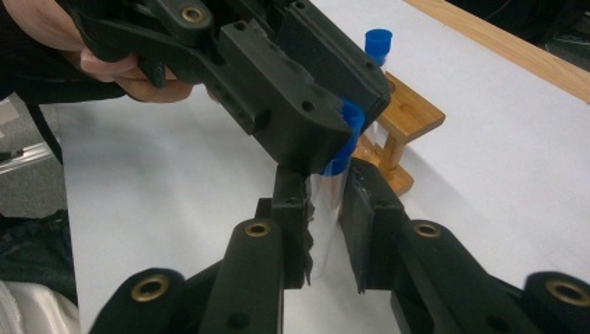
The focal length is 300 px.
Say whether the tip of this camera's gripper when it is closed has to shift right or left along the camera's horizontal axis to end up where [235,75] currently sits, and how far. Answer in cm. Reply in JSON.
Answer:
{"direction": "left", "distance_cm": 2.5}

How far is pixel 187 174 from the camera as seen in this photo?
27.5 centimetres

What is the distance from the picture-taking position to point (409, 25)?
0.43 meters

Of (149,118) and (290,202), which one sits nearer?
(290,202)

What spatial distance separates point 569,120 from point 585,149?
0.130 ft

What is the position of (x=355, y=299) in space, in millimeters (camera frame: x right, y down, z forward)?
(42, 91, 206)

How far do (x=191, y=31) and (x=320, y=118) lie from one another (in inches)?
1.80

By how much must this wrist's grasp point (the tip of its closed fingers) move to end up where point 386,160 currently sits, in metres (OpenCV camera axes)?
(0.061, -0.011, 0.120)

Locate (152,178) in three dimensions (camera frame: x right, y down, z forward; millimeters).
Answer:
(-129, 11, 273)

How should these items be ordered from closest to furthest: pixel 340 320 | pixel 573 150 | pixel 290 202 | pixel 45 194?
pixel 290 202, pixel 340 320, pixel 573 150, pixel 45 194

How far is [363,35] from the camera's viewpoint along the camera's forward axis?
1.368 ft

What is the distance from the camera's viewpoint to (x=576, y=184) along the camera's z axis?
26.0 centimetres

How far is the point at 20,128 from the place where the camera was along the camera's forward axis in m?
1.27

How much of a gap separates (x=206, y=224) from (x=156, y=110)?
0.527ft

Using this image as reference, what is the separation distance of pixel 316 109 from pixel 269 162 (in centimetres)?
20.9

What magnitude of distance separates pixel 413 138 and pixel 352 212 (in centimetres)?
12.1

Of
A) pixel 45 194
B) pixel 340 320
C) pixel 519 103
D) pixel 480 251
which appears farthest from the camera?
pixel 45 194

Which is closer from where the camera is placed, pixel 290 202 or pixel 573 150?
pixel 290 202

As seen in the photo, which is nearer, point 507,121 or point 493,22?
point 507,121

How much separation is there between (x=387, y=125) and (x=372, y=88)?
0.11 m

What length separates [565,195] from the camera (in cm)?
25.3

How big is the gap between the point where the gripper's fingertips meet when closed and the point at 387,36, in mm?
123

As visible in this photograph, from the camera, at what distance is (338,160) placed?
0.08 meters

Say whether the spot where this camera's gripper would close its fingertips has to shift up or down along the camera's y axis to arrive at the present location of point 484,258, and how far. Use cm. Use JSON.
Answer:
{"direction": "down", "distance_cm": 6.1}

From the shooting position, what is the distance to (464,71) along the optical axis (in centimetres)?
36.2

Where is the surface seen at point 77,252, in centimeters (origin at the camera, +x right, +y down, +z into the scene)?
(-16.8, 6.6, 23.1)

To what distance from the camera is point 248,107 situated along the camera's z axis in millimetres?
82
